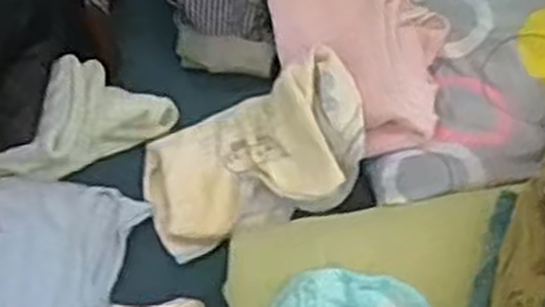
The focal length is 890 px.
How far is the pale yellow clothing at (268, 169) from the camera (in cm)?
88.3
